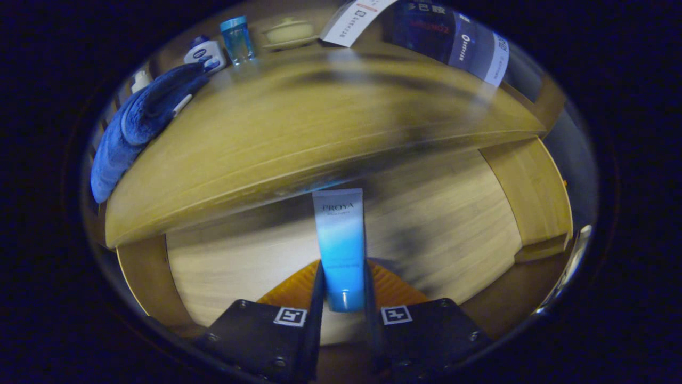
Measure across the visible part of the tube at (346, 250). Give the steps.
True size ≈ 3.7 cm
Edges: (320, 252), (366, 249)
Size in pixels = √((366 − 320)² + (252 − 249)²) = 46 px
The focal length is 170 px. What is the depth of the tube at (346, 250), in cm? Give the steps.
Distance from the camera = focal length × true size / size in pixels = 170 × 3.7 / 46 = 13.7 cm
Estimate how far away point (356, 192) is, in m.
0.129
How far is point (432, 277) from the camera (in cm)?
13.6
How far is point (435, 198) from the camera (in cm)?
16.4
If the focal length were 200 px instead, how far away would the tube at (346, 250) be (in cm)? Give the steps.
Distance from the camera = focal length × true size / size in pixels = 200 × 3.7 / 46 = 16.1 cm
